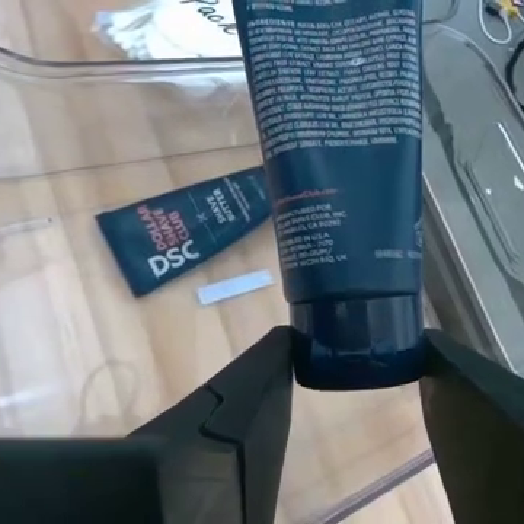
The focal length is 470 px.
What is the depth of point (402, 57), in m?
0.10
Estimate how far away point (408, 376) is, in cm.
9.5
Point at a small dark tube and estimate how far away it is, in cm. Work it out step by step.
Location: (332, 50)
Opposite edges: (273, 195), (421, 193)
Span in pixels = √((421 − 273)² + (195 − 193)²) = 148 px
True span ≈ 3.1 cm
Depth = focal length × true span / span in pixels = 470 × 3.1 / 148 = 9.8 cm
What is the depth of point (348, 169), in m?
0.10
